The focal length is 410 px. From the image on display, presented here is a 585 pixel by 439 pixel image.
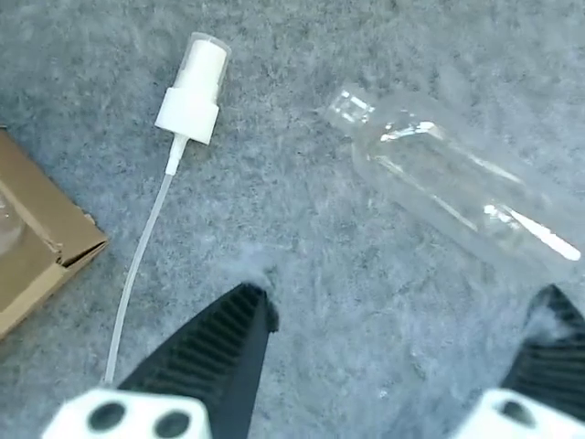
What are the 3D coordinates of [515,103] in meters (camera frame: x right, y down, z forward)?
(0.101, -0.052, 0.186)

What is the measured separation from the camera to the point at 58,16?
0.17 metres

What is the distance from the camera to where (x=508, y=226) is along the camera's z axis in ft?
0.64

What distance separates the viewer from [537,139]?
0.19 m

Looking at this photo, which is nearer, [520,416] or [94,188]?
[520,416]

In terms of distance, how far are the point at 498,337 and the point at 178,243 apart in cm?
16.2

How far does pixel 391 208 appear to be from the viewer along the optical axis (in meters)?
0.19

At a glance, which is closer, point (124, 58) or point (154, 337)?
point (124, 58)

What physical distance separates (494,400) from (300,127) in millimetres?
137

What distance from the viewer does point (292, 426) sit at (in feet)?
0.68

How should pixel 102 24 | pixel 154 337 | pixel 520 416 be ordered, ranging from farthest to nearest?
pixel 154 337 → pixel 102 24 → pixel 520 416

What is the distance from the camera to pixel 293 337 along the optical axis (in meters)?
0.20

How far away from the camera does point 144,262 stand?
0.633 ft

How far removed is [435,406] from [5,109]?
0.805 feet

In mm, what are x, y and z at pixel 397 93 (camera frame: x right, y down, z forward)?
(47, -56, 184)

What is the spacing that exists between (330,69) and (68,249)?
0.13m

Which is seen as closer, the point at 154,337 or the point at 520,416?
the point at 520,416

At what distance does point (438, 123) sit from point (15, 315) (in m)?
0.19

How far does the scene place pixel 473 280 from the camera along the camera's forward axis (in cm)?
19.9

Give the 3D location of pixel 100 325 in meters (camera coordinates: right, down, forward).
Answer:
(-0.091, 0.051, 0.197)

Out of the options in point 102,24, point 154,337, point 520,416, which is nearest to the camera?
point 520,416

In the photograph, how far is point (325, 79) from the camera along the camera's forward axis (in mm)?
182

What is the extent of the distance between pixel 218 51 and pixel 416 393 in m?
0.18
